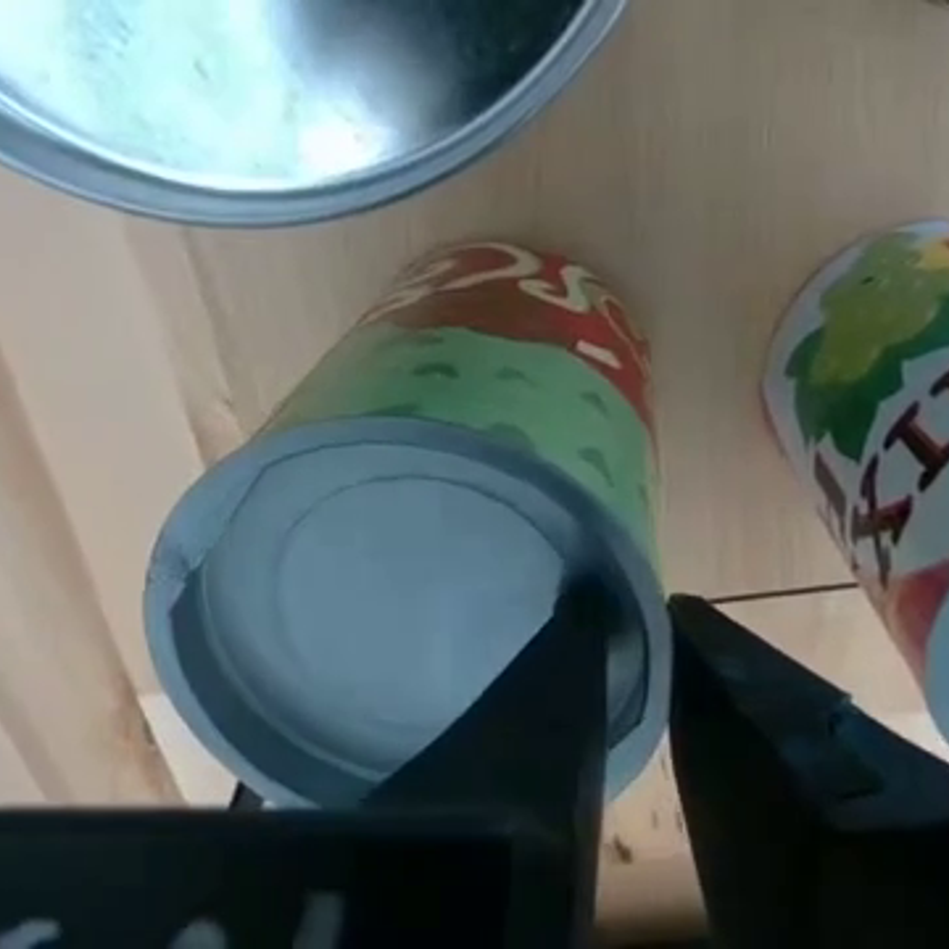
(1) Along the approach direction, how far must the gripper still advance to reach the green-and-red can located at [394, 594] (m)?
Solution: 0.008m.
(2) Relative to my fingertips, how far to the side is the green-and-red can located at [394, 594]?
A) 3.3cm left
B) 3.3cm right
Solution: A) 3.3cm left
